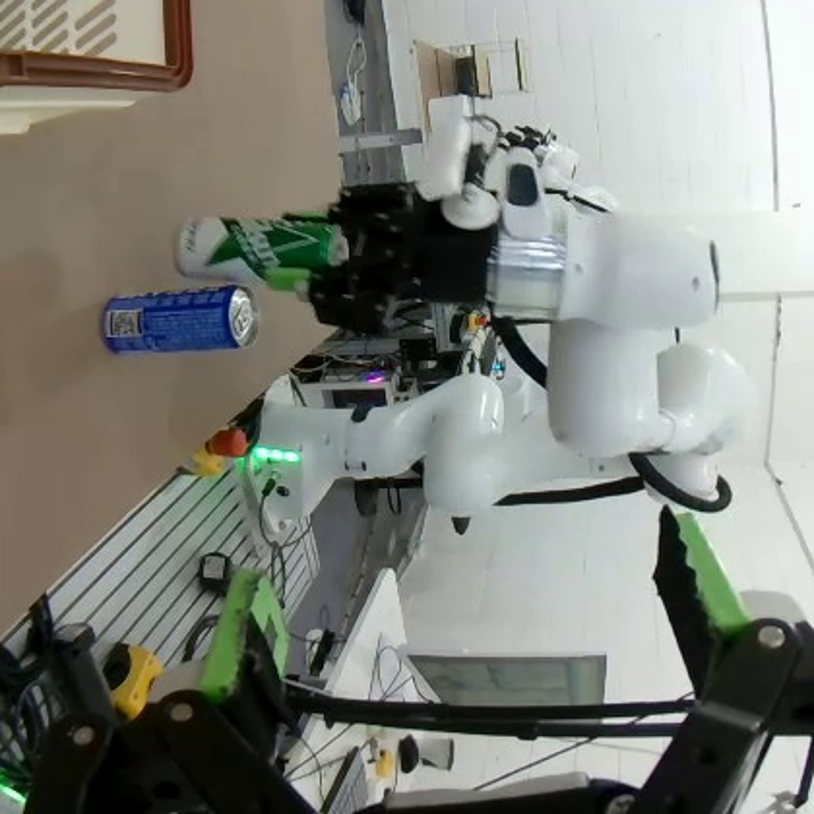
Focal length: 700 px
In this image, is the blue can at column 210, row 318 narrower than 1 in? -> no
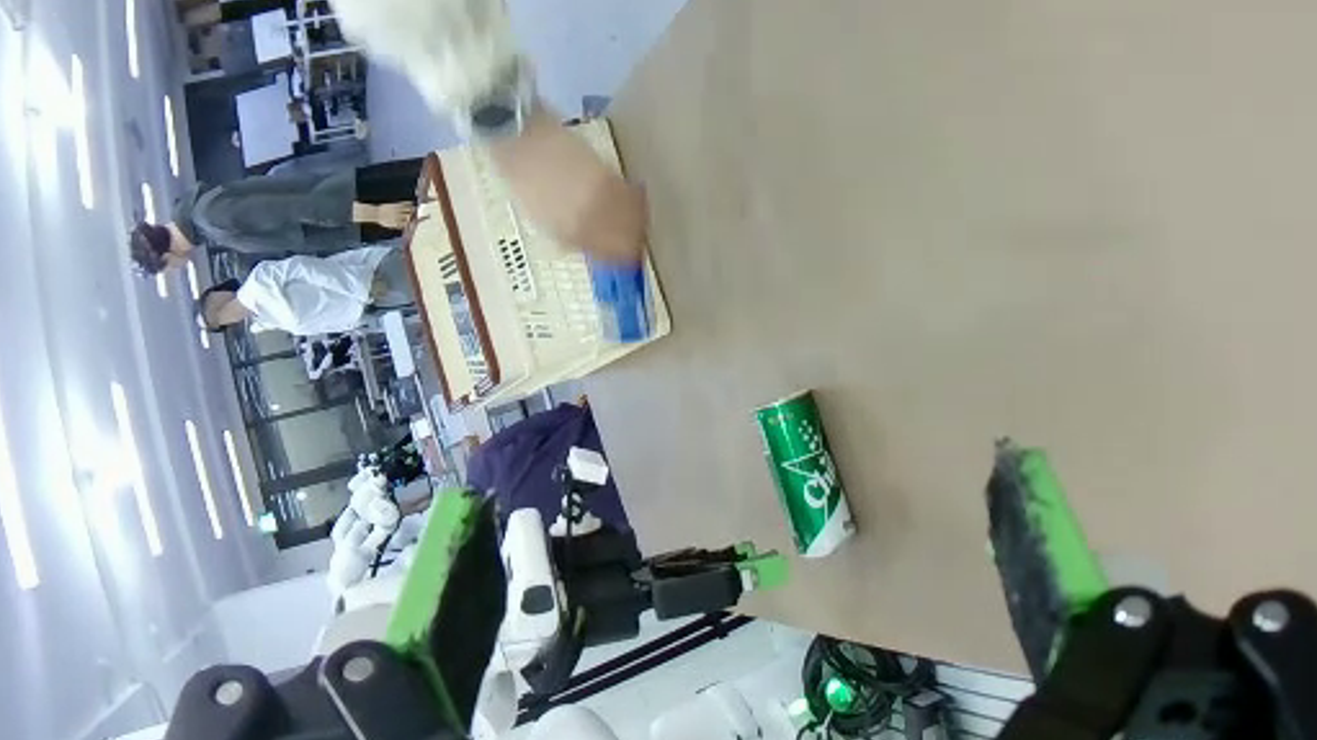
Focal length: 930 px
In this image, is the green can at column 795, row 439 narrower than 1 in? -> no
